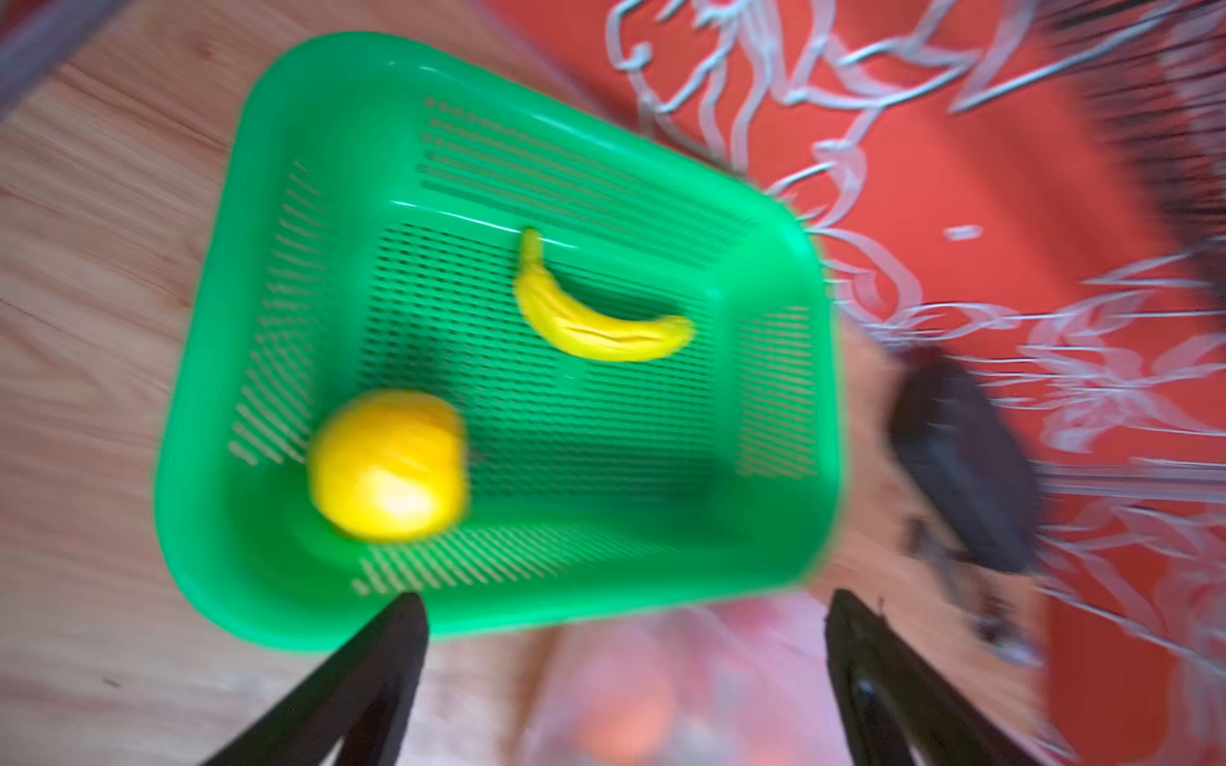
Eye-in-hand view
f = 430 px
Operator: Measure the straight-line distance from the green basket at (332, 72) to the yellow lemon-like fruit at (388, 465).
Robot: 17.4 centimeters
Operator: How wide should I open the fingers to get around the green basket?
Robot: 27.1 centimeters
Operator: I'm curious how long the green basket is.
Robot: 38.9 centimeters
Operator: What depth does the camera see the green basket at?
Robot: 20.1 centimeters
